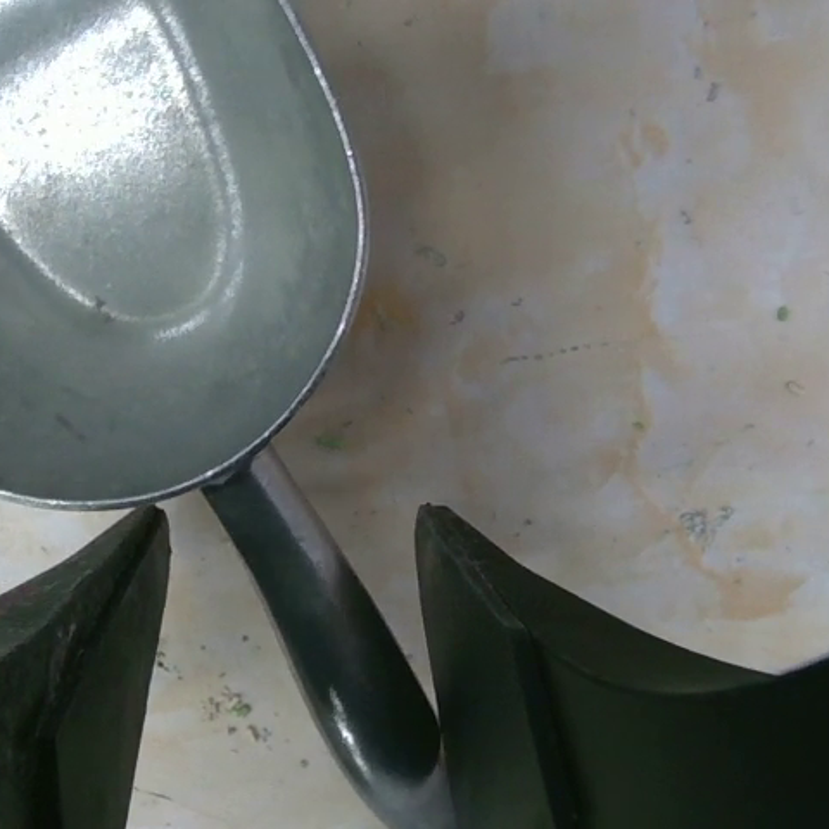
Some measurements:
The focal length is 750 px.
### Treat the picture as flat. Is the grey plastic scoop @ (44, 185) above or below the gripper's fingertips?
above

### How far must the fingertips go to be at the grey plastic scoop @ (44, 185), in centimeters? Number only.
8

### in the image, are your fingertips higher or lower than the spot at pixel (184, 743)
higher

